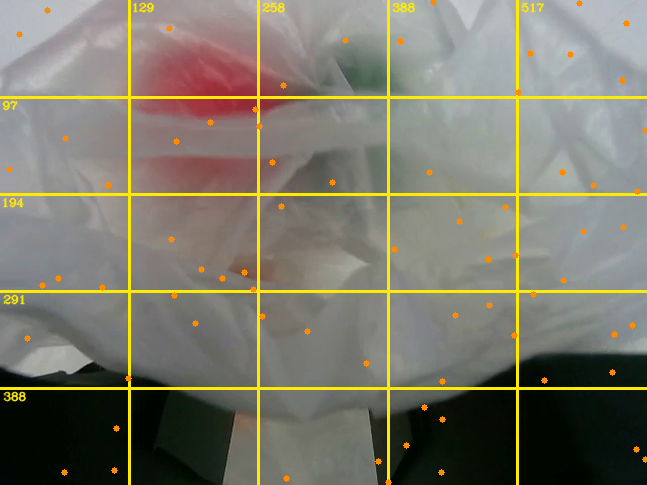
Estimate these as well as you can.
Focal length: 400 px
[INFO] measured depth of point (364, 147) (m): 0.22
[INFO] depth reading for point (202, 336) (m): 0.10
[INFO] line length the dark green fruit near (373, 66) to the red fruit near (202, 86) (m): 0.09
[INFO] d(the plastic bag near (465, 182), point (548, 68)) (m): 0.09
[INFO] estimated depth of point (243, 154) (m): 0.21
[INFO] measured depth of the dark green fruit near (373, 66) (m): 0.22
